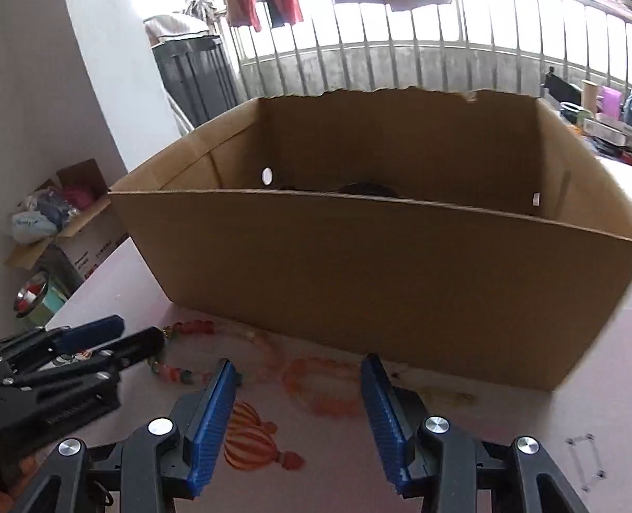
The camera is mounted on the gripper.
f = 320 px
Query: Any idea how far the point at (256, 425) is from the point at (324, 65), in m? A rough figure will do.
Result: Around 2.10 metres, point to point.
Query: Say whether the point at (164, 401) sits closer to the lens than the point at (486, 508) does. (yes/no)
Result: No.
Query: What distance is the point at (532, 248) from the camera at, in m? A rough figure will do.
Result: About 0.10 metres.
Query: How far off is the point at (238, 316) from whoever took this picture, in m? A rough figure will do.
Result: Close to 0.23 metres.
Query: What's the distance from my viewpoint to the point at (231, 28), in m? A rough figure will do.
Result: I'd estimate 1.78 metres.
